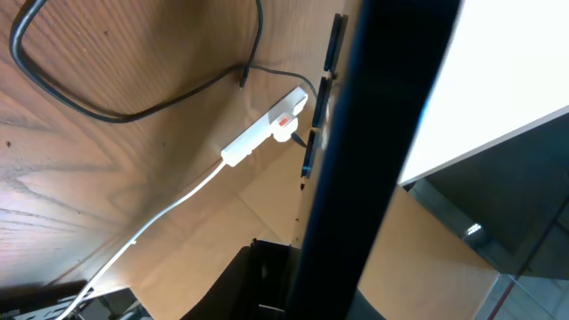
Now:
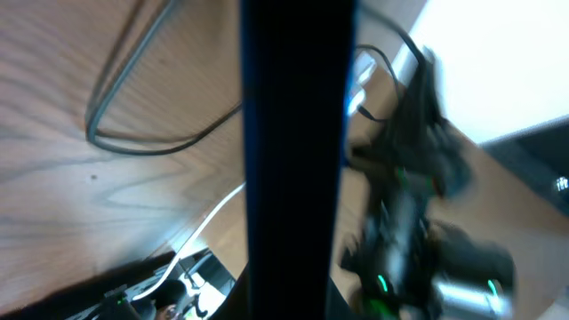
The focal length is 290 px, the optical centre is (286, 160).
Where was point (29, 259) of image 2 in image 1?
out of view
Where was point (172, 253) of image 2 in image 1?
[83, 282]
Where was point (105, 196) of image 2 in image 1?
[16, 173]
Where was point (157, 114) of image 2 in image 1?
[92, 89]
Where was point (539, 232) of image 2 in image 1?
[450, 263]
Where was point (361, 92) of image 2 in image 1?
[295, 121]
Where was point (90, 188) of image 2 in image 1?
[1, 157]
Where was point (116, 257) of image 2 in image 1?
[12, 270]
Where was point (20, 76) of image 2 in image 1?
out of view
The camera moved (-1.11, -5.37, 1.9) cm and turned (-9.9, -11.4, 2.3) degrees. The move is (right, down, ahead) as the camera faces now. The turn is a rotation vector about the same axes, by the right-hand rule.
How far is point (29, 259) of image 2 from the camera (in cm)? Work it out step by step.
In image 1: out of view, so can't triangulate
Estimated depth ≈ 22.7 cm
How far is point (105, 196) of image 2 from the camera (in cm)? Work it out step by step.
In image 1: (16, 173)
Lens distortion: small
Without the rotation = (16, 173) rotated by (9.9, 11.4, -2.3) degrees = (107, 133)
Shift in y = 133 − 196 = -63 px
Pixels from centre = 133 − 160 = -27 px
Depth = (focal length × move down − pixels from centre × move ahead) ÷ shift = (290 × (-5.37) − (-27) × 1.9) ÷ (-63) = (-1557.3 − (-51.3)) ÷ (-63) = -1506 ÷ (-63) = 23.9 cm
